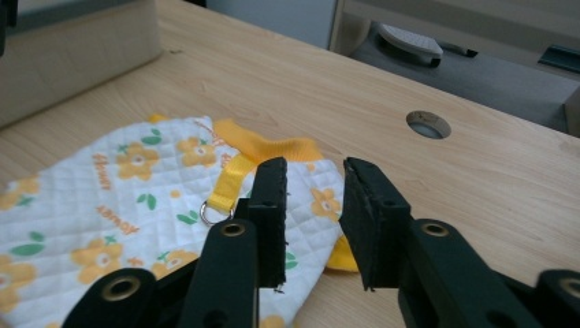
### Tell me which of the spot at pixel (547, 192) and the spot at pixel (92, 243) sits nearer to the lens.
the spot at pixel (92, 243)

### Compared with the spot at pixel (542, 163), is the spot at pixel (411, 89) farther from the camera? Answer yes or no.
yes

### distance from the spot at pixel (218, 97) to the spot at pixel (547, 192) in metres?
0.336 m

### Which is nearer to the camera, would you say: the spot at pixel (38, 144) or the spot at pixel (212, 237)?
the spot at pixel (212, 237)

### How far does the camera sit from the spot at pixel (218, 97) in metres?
0.329 m

